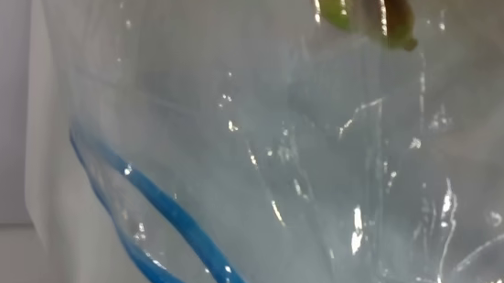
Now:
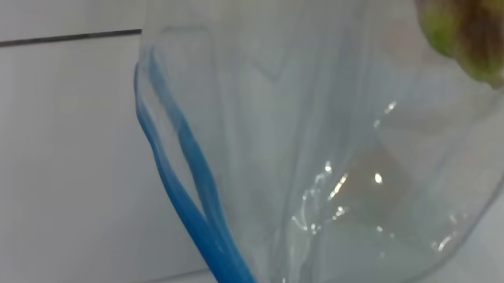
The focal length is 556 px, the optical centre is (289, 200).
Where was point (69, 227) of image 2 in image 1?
out of view
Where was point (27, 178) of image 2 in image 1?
out of view
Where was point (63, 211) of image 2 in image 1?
out of view
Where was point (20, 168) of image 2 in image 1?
out of view
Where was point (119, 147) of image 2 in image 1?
out of view
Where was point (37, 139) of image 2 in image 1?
out of view
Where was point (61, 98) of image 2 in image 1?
out of view
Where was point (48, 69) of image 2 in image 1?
out of view
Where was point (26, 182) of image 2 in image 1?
out of view
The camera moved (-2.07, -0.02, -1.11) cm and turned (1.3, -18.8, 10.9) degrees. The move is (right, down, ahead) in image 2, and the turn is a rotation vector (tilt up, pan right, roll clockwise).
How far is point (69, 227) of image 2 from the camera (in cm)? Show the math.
Match in image 1: out of view, so can't triangulate
Depth by eye ~ 73.7 cm
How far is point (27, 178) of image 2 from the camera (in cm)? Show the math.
Match in image 1: out of view, so can't triangulate
Depth by eye ~ 68.3 cm
